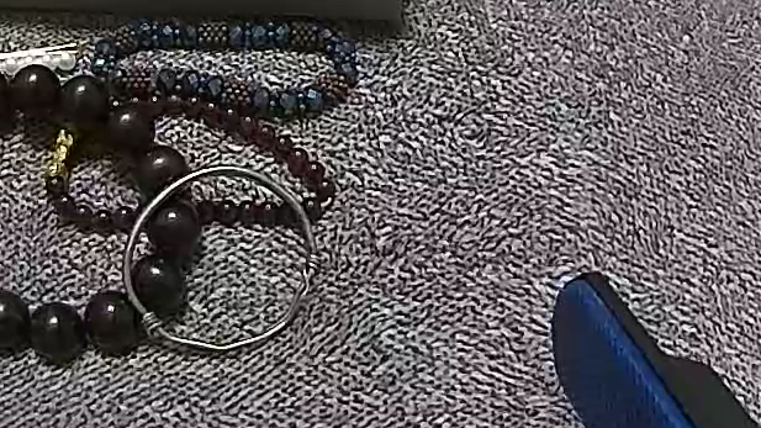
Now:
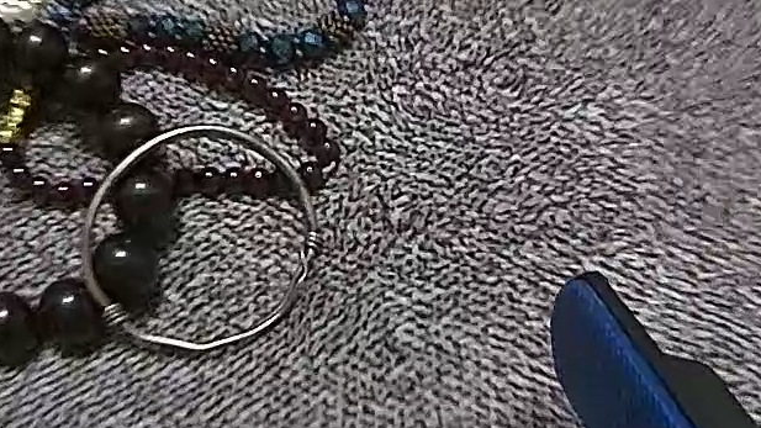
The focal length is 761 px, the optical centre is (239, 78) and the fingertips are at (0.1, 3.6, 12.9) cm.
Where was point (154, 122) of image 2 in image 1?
[182, 163]
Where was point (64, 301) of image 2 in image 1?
[107, 310]
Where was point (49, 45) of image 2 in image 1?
[92, 93]
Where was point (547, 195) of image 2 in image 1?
[504, 228]
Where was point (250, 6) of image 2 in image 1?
[261, 64]
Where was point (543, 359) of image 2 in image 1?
[500, 360]
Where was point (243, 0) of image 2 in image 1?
[254, 59]
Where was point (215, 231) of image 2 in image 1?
[232, 253]
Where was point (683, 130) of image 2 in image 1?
[621, 175]
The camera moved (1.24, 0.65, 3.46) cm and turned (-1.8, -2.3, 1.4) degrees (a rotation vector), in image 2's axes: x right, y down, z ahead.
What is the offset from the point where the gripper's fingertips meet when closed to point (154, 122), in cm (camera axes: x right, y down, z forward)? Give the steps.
Match in image 1: (182, 163)
Lens distortion: small
Without the rotation = (182, 163) rotated by (1.8, 2.3, -1.4) degrees = (215, 140)
Disparity in x = 215 − 154 = 61 px
Pixels from centre = 215 − 239 = -24 px
Depth = (focal length × move right − pixels from centre × move ahead) ÷ disparity = (761 × 1.24 − (-24) × 3.46) ÷ 61 = (943.64 − (-83.04)) ÷ 61 = 1026.68 ÷ 61 = 16.8 cm
Right of the camera = (x − centre x) × depth ÷ focal length = (154 − 239) × 16.8 ÷ 761 = -1.9 cm
Down from the camera = (y − centre y) × depth ÷ focal length = (122 − 78) × 16.8 ÷ 761 = 1.0 cm
Offset = (right, down, depth) − fingertips = (-1.9, 1.0, 16.8) − (0.1, 3.6, 12.9) = (-2.0, -2.6, 3.9) cm
Between the fingers? no
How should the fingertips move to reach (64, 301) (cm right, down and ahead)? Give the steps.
Match in image 1: (107, 310)
Lens distortion: small
Without the rotation = (107, 310) rotated by (1.8, 2.3, -1.4) degrees = (145, 286)
Disparity in x = 145 − 64 = 81 px
Pixels from centre = 145 − 239 = -94 px
Depth = (focal length × move right − pixels from centre × move ahead) ÷ disparity = (761 × 1.24 − (-94) × 3.46) ÷ 81 = (943.64 − (-325.24)) ÷ 81 = 1268.88 ÷ 81 = 15.7 cm
Right of the camera ≈ -3.8 cm
Down from the camera ≈ 4.8 cm
Offset = (right, down, depth) − fingertips = (-3.8, 4.8, 15.7) − (0.1, 3.6, 12.9) = (-3.9, 1.2, 2.8) cm
Between the fingers? no
